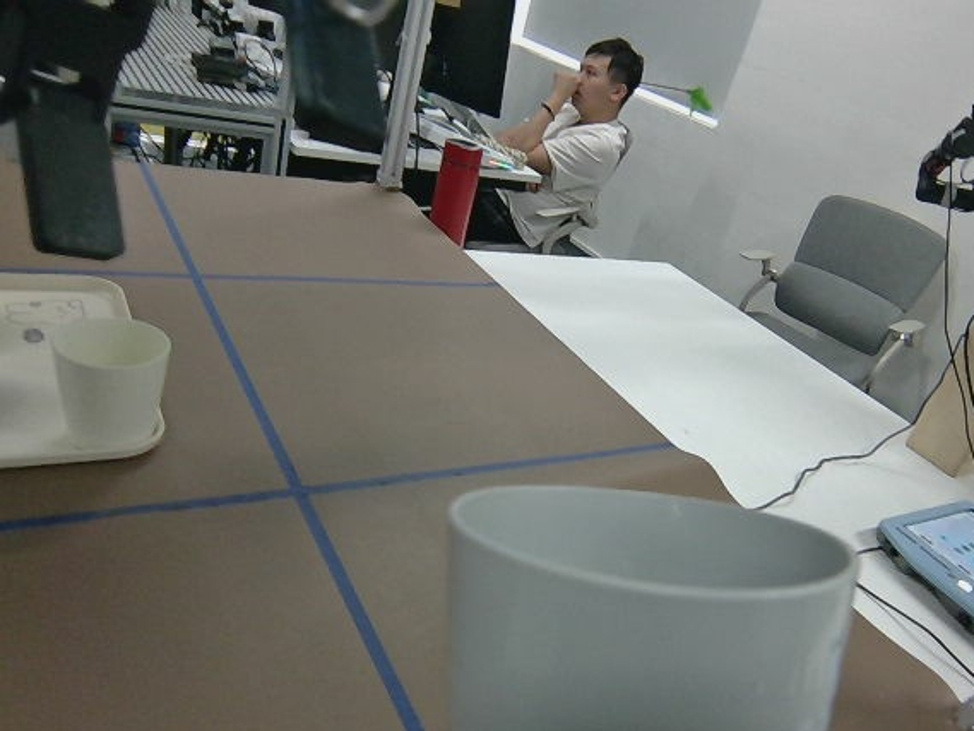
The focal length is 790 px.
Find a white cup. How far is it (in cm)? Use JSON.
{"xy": [647, 641], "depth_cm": 11.2}
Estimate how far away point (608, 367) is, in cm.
122.9
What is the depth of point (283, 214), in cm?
112.8
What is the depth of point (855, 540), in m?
0.978
